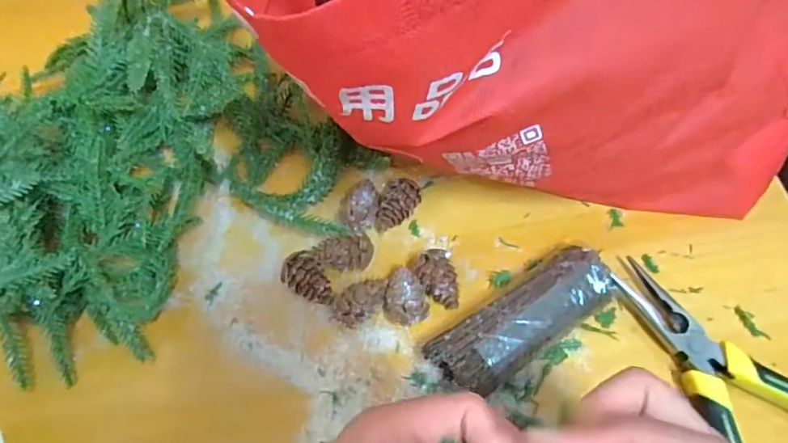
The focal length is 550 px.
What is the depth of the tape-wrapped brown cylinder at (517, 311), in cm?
30.2
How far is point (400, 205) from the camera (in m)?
0.334
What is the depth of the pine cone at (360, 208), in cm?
34.4
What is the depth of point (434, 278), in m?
0.308
